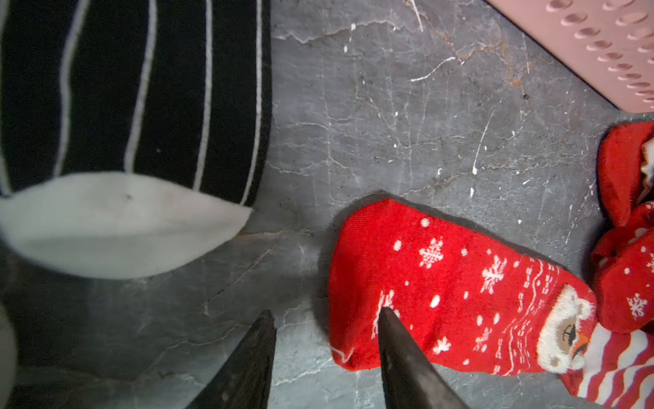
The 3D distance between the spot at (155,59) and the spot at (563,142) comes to 25cm.
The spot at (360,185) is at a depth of 11cm.
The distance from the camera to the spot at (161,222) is 7cm.
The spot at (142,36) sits 7cm from the camera.
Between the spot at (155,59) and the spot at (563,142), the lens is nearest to the spot at (155,59).
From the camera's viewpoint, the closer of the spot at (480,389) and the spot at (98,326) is the spot at (98,326).
